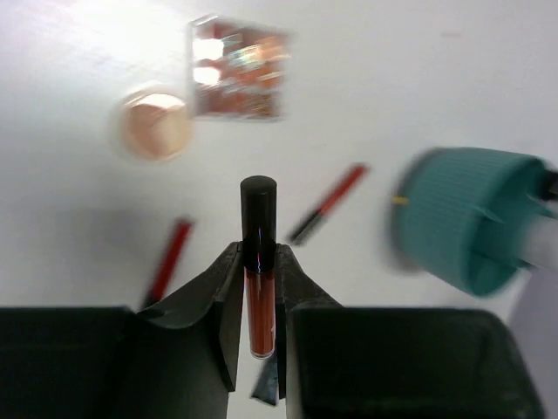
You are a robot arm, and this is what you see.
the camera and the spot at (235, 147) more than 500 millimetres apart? no
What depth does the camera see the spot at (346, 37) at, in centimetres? 30.6 centimetres
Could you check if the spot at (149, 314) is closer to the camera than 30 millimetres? no
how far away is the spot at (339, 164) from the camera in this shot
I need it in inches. 13.5 inches
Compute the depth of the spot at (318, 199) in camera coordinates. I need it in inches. 13.5 inches
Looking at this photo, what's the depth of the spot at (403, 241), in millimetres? 398 millimetres
